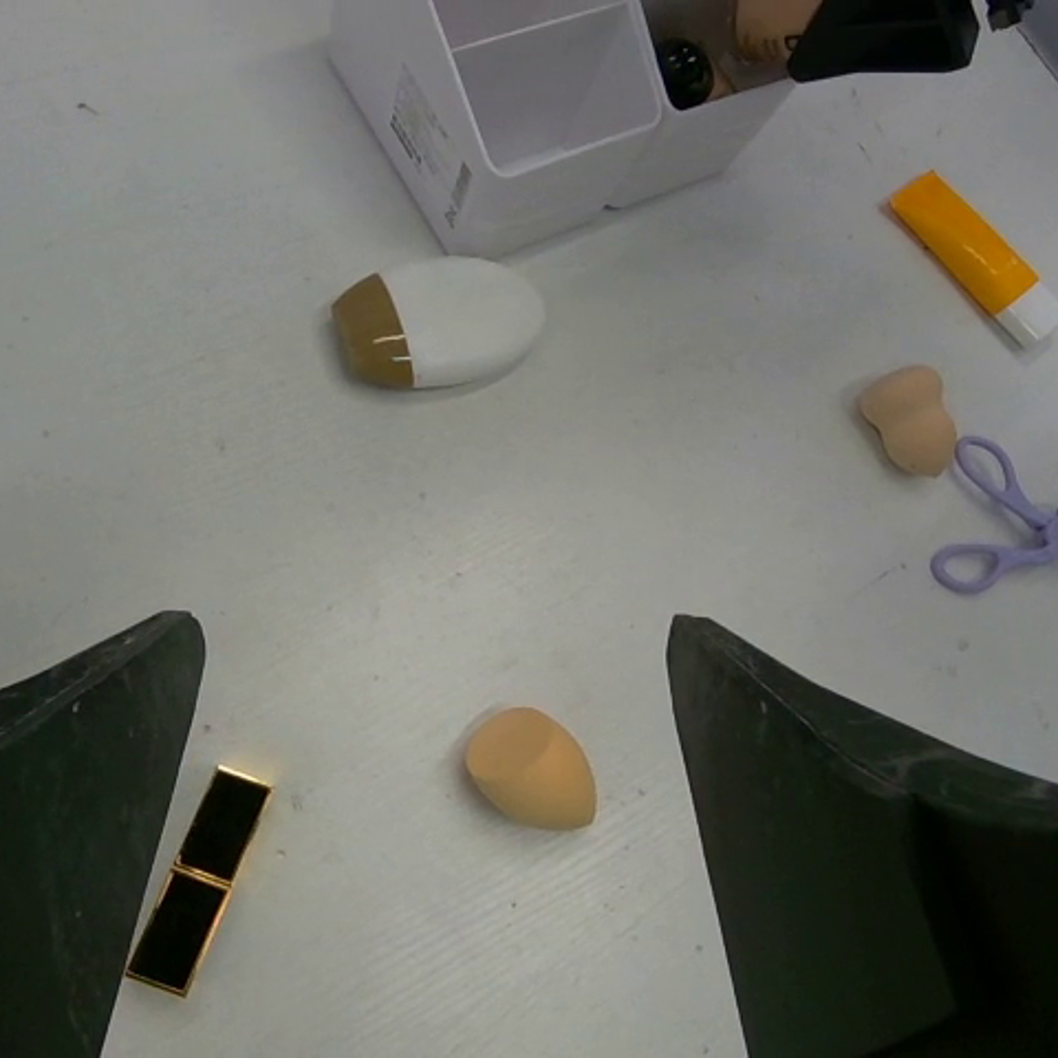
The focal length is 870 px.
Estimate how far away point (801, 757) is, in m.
0.092
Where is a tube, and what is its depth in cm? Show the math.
Pixel: (966, 243)
Opposite edges: (908, 183), (1048, 332)
Apparent span = sqrt((1048 - 908)^2 + (332 - 183)^2) = 204 px
Actual span ≈ 11.6 cm
Depth = focal length * actual span / apparent span = 870 * 11.6 / 204 = 49.5 cm
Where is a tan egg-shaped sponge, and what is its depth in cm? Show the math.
Pixel: (525, 759)
Opposite edges: (484, 722), (587, 825)
Apparent span = sqrt((587 - 484)^2 + (825 - 722)^2) = 146 px
Actual span ≈ 5.6 cm
Depth = focal length * actual span / apparent span = 870 * 5.6 / 146 = 33.4 cm
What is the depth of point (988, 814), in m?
0.064
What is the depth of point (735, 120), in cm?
42.2
